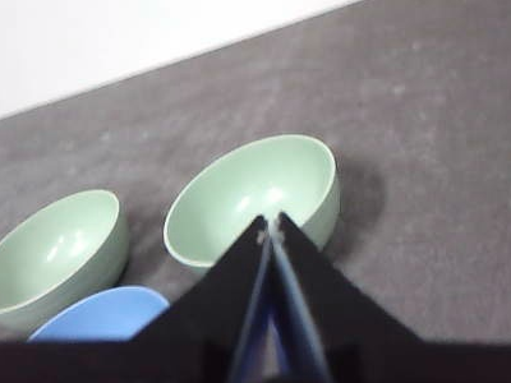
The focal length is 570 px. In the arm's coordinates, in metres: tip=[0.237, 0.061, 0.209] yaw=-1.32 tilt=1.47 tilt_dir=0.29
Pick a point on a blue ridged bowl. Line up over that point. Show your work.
Blue ridged bowl: at (102, 313)
Where the gripper would land: below the picture
Gap right in the picture ≈ -0.184 m
Gap up in the picture ≈ 0.179 m
Picture right, in the arm's axes = (cos(yaw), sin(yaw)) = (cos(-1.32), sin(-1.32)) = (0.248, -0.969)
Picture up, in the arm's axes = (-sin(yaw), cos(yaw)) = (0.969, 0.248)
Move = gap right × picture right + gap up × picture up = -0.184 × (0.248, -0.969) + 0.179 × (0.969, 0.248) = (0.128, 0.223) m
New position = tip + move = (0.237, 0.061) + (0.128, 0.223) = (0.365, 0.284) m
Distance to move = √(0.128² + 0.223²) = 0.257 m
Lined up already (within 0.02 m)? 0.257 ≥ 0.02, so no
